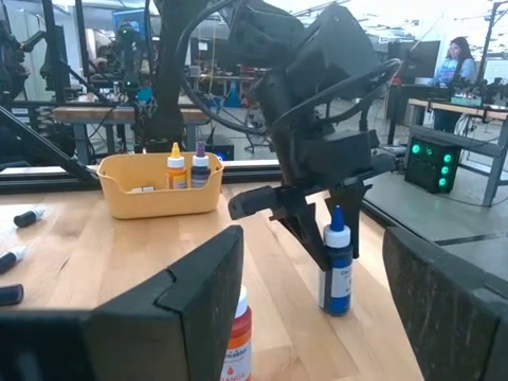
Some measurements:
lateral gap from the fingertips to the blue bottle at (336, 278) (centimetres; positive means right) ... 4.7
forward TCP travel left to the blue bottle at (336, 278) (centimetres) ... 20.6
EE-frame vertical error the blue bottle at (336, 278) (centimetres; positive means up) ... -15.9
